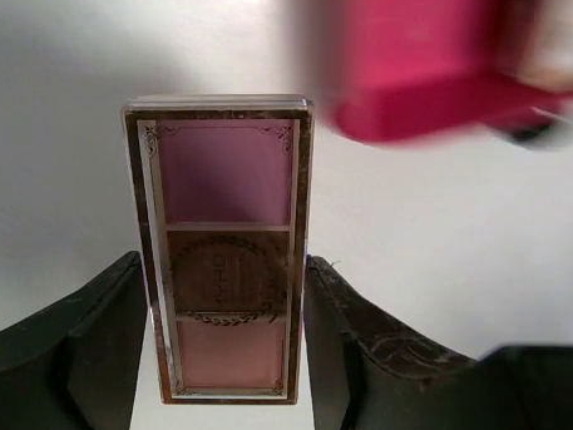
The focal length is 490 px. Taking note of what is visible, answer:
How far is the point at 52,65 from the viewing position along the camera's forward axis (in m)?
0.16

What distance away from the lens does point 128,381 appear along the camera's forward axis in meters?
0.12

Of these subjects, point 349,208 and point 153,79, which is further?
point 349,208

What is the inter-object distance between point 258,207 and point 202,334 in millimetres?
48

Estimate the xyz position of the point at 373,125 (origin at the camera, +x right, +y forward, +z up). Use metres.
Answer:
(0.030, 0.176, 0.031)

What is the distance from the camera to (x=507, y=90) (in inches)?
7.58

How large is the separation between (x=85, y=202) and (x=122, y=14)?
0.240 ft

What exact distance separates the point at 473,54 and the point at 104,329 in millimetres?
185

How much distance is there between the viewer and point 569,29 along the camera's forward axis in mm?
177

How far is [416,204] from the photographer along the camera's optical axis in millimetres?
252

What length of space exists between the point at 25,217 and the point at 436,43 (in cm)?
17.8

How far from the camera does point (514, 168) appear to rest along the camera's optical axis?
26.3 centimetres

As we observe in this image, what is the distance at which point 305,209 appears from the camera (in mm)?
133

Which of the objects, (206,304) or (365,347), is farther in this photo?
(206,304)

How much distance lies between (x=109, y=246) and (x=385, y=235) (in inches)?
5.32

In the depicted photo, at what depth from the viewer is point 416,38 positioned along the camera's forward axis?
19.9cm

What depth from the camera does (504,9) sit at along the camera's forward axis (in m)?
0.20

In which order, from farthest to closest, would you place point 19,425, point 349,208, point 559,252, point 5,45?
point 559,252 → point 349,208 → point 5,45 → point 19,425

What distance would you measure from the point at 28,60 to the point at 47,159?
3.6 cm

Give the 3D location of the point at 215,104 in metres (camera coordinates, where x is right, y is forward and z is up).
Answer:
(-0.017, 0.116, 0.026)

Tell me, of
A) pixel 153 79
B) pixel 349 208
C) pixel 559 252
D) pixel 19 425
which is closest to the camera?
pixel 19 425

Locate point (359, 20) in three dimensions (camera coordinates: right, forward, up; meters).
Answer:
(0.027, 0.188, 0.074)

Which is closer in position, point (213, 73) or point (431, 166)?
point (213, 73)
